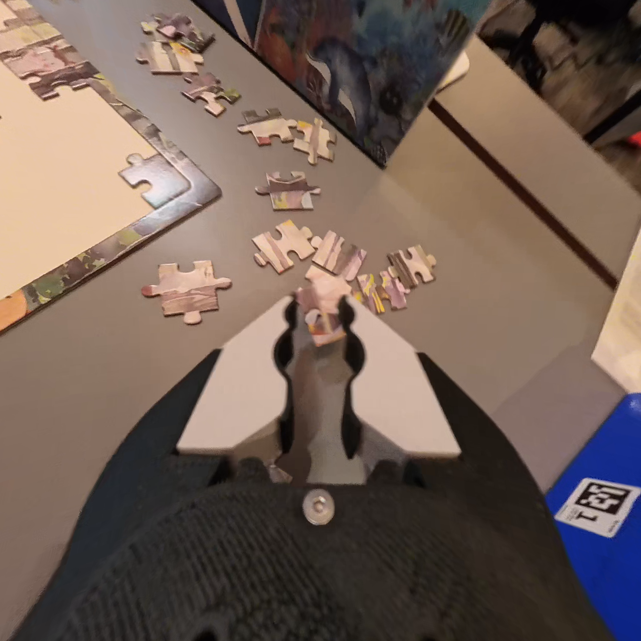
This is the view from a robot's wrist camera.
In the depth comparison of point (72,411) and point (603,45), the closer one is point (72,411).
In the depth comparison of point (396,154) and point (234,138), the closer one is point (234,138).
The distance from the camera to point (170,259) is 171 mm.
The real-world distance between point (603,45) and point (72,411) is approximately 3986 mm.
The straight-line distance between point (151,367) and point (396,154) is 265 mm.
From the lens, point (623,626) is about 112 mm away.
